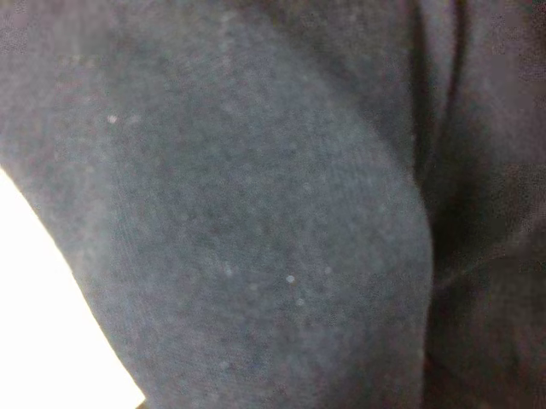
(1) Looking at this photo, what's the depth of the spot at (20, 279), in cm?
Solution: 22.4 centimetres
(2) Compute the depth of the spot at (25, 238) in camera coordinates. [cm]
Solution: 21.8 centimetres
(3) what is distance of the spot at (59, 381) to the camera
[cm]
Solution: 23.9 centimetres
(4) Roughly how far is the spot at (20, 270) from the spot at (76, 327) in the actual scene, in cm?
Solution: 3.4 centimetres
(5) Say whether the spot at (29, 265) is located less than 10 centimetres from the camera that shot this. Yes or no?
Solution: no
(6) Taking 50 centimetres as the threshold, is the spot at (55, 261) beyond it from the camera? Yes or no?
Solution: no
